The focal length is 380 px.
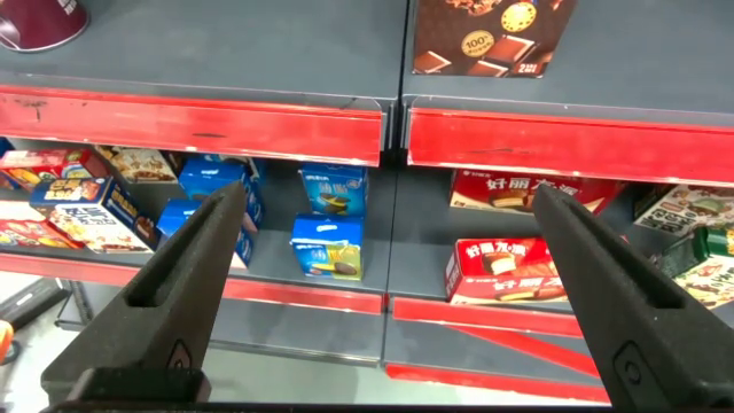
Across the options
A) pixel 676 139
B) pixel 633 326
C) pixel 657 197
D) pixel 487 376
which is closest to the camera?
pixel 633 326

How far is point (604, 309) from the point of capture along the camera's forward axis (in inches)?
3.44

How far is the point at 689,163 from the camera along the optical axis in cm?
26.7

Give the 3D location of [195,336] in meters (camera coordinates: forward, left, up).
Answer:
(0.086, 0.040, -0.031)

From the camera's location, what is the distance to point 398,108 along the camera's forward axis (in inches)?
10.62

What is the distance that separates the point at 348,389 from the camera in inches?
38.03

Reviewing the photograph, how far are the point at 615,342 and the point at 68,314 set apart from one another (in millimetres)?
1232

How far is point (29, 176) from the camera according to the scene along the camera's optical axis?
0.612 m

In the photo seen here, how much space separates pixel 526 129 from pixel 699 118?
113 millimetres

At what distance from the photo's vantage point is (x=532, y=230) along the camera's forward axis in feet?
2.134

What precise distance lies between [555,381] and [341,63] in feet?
2.932

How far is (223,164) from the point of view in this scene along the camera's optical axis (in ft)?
1.916

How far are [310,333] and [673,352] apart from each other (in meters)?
0.916

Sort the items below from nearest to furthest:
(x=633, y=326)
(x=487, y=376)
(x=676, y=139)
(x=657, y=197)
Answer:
1. (x=633, y=326)
2. (x=676, y=139)
3. (x=657, y=197)
4. (x=487, y=376)

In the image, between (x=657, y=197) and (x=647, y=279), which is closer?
(x=647, y=279)

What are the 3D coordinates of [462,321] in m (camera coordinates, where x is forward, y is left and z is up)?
(0.617, -0.160, -0.200)

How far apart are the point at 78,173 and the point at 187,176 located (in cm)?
20.8

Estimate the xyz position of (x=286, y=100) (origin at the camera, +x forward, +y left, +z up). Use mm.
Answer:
(272, 59, 74)

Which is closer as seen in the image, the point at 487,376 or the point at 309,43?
the point at 309,43

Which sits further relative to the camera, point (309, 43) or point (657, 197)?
point (657, 197)

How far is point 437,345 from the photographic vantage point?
0.887m

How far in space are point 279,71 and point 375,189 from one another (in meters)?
0.443

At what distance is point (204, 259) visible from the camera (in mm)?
90
